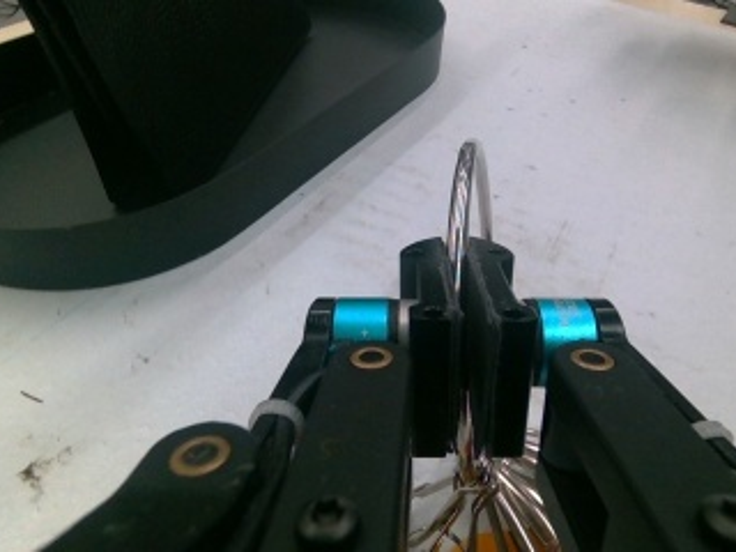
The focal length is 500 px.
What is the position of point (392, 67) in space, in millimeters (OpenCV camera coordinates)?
(12, -104, 248)

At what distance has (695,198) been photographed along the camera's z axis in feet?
0.746

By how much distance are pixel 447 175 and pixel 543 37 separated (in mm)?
187

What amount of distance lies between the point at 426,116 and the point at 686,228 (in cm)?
14.2

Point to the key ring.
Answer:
[470,182]

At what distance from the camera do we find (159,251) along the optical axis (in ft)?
0.613

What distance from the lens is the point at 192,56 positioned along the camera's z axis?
212 millimetres

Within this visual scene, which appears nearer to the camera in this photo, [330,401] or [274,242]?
[330,401]

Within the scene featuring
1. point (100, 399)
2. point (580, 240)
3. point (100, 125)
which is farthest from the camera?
point (580, 240)

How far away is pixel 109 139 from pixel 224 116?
6.3 centimetres

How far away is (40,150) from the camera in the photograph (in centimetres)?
24.3

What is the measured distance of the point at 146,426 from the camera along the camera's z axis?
0.153 meters

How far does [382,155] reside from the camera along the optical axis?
9.70 inches

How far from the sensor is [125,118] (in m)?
0.181

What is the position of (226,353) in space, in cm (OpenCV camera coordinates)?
(-4.7, 2.6, 17.0)

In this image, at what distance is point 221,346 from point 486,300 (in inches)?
4.39

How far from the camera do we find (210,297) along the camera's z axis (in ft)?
0.611

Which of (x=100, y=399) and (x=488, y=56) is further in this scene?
(x=488, y=56)
